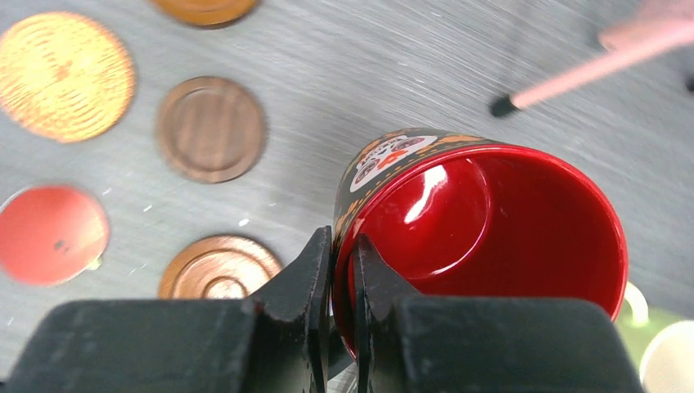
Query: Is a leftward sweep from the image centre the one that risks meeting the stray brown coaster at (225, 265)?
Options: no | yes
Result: yes
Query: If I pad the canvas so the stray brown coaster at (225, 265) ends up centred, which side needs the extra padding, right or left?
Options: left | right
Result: left
